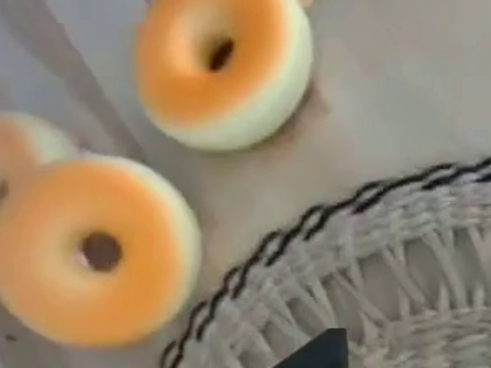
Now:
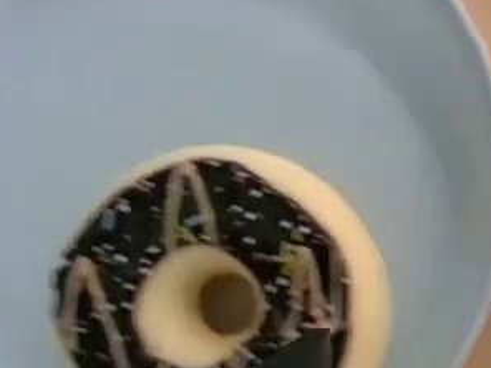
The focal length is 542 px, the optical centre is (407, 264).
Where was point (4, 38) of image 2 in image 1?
out of view
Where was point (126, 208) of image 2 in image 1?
out of view
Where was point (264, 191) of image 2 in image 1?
out of view
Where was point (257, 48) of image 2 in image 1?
out of view
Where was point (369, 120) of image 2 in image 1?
out of view
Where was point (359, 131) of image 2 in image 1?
out of view
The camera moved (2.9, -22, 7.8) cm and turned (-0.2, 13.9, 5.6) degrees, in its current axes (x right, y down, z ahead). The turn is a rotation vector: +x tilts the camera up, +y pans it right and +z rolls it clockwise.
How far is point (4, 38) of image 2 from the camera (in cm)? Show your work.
Same point in image 1: out of view, so can't triangulate
Depth by eye ≈ 16.3 cm
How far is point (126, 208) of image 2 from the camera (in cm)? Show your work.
Same point in image 1: out of view, so can't triangulate
Depth by eye ≈ 12.8 cm
